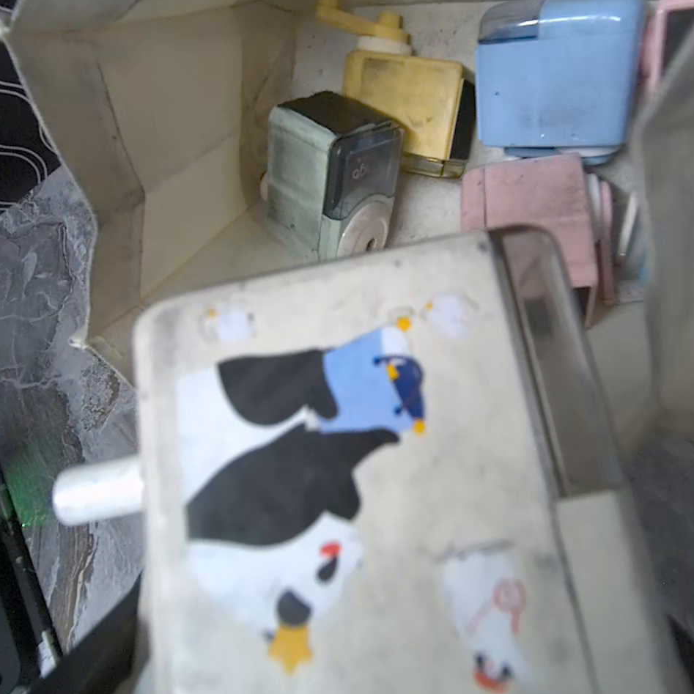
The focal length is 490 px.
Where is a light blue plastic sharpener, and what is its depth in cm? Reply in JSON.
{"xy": [558, 50], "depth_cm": 22.7}
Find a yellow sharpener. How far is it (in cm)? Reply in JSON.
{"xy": [421, 92], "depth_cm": 27.0}
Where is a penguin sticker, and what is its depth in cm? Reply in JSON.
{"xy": [284, 419], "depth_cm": 7.7}
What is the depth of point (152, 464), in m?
0.07
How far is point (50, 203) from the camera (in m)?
0.41
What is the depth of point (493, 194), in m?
0.25
